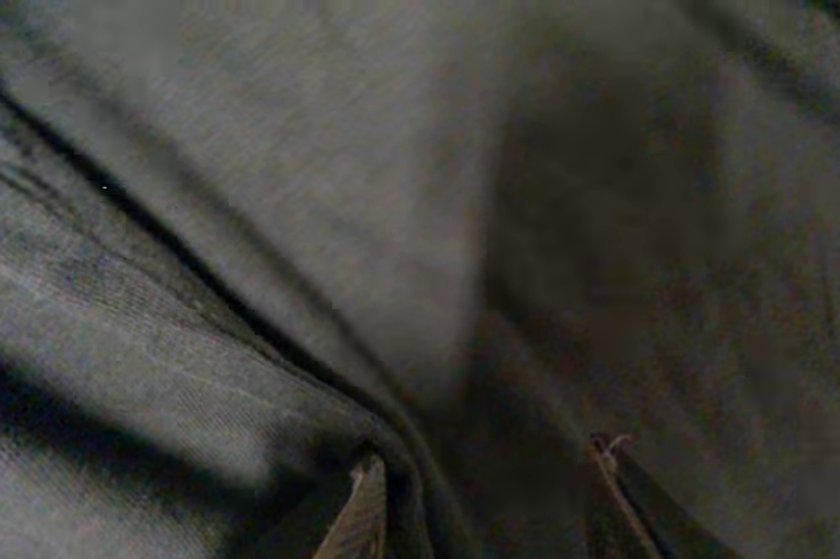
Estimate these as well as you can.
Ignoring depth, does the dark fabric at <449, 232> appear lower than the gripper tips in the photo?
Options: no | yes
no
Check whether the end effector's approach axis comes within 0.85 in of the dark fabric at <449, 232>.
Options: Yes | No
No
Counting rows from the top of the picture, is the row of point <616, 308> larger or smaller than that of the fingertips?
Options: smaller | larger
smaller
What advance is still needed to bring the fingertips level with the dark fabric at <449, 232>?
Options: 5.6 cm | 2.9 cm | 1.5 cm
2.9 cm
